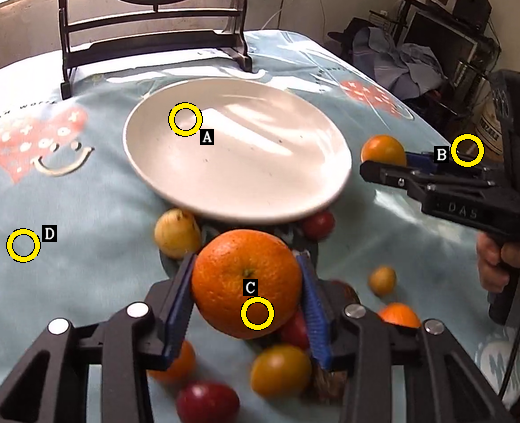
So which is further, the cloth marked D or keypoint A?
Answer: keypoint A
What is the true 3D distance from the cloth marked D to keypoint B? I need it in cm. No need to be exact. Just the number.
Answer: 147
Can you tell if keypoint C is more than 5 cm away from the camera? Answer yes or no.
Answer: Yes.
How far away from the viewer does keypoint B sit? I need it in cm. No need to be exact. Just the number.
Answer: 99
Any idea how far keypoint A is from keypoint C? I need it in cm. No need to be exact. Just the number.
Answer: 30
